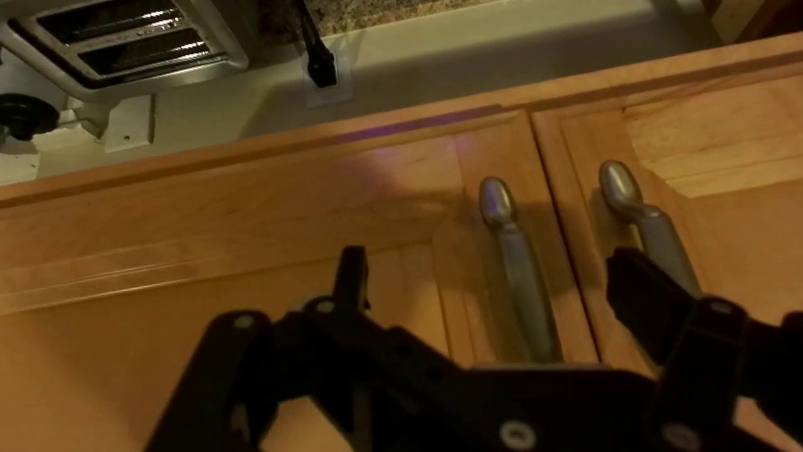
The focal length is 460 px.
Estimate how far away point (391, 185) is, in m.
0.218
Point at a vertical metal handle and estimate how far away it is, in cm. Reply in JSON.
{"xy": [497, 206], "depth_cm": 19.9}
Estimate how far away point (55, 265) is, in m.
0.229
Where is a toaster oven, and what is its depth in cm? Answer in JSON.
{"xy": [118, 49], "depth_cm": 56.5}
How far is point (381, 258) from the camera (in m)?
0.213
